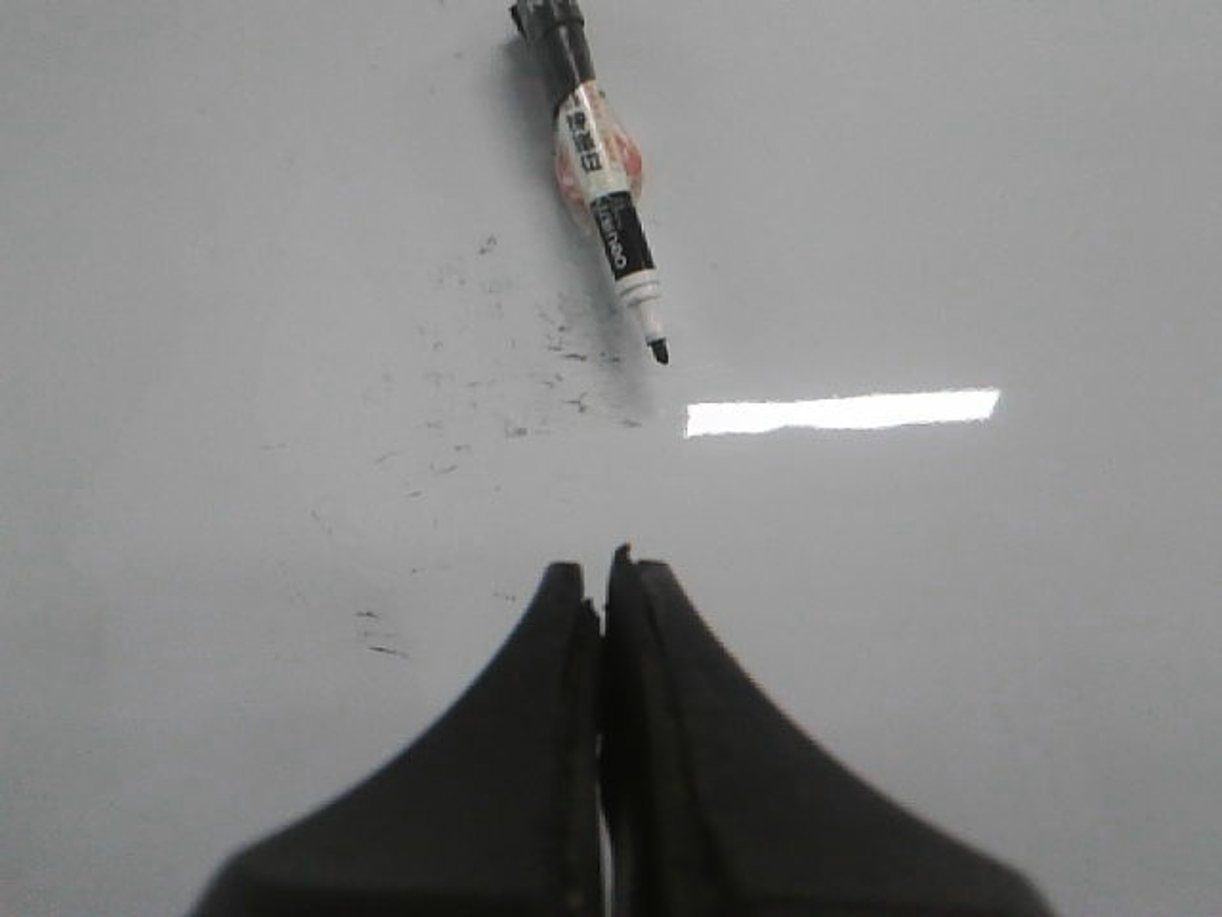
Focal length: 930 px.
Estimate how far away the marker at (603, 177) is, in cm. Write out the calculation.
Physical size ≈ 2.6 cm
Edges: (563, 189), (638, 168)
Size in the image = √((638 − 563)² + (189 − 168)²) = 78 px
Depth = focal length × physical size / size in the image = 930 × 2.6 / 78 = 31.0 cm
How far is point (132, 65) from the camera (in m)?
0.34
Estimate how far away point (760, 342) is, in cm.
32.7
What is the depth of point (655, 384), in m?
0.33
